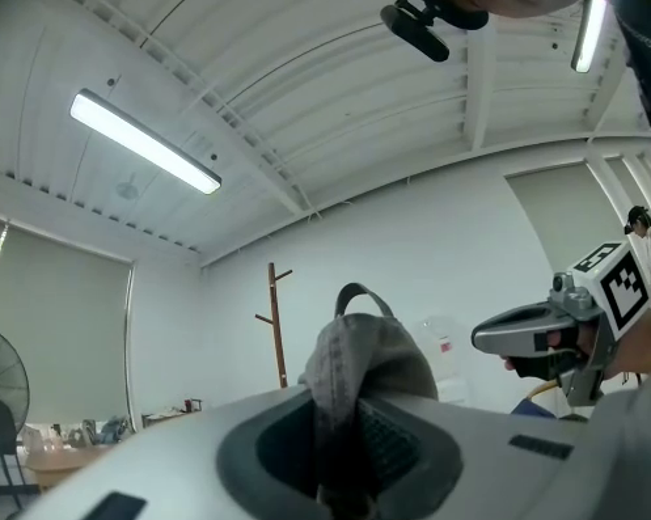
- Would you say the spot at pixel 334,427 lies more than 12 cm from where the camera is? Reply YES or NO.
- NO
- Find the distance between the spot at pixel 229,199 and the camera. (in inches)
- About 72.0 in from the camera.
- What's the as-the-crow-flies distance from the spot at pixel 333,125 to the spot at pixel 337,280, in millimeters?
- Around 1221 mm, point to point.
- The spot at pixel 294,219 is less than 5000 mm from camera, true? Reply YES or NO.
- YES
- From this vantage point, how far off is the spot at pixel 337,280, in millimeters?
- 1677 mm.
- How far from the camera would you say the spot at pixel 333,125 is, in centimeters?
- Somewhere near 133.9 cm.
